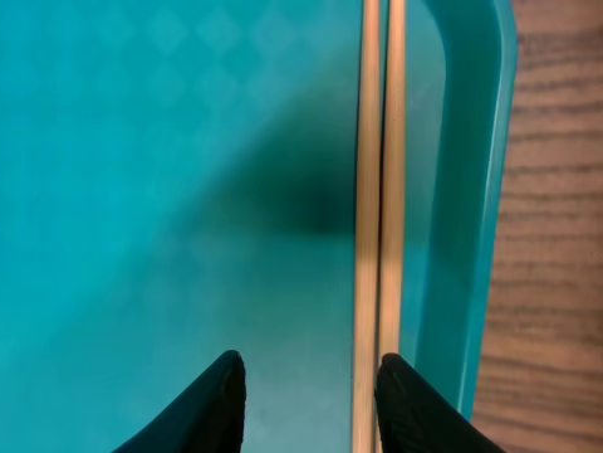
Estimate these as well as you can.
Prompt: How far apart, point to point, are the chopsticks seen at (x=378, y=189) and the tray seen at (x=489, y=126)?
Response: 37 millimetres

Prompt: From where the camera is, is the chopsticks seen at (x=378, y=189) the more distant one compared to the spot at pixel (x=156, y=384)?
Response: no

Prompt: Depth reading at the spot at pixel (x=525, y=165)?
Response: 130 millimetres

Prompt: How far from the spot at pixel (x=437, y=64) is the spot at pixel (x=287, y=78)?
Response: 48 millimetres

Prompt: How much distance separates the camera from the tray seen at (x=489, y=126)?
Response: 113 millimetres

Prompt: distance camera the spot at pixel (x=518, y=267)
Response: 135 millimetres

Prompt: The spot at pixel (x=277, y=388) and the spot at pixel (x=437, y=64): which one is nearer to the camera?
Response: the spot at pixel (x=437, y=64)

